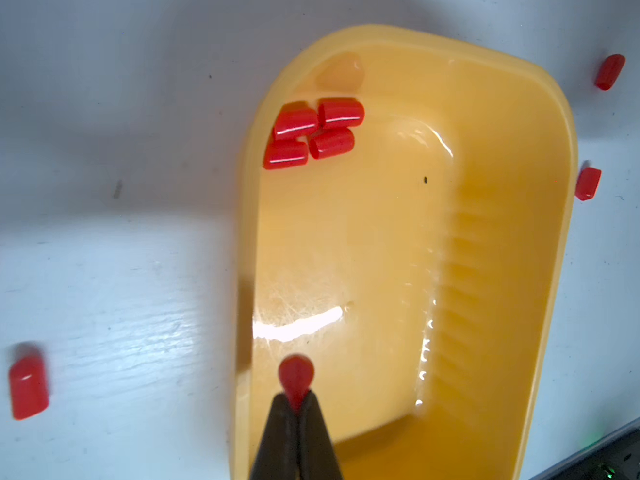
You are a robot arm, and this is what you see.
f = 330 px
Input: What distance separates the spot at (180, 477) from the storage box located at (504, 238)? Answer in a sentence.
Output: Going straight from the spot at (180, 477) to the storage box located at (504, 238) covers 0.215 m.
Input: Say the depth of the table located at (87, 86). Answer in a sentence.
Output: From the lens, the table located at (87, 86) is about 0.121 m away.
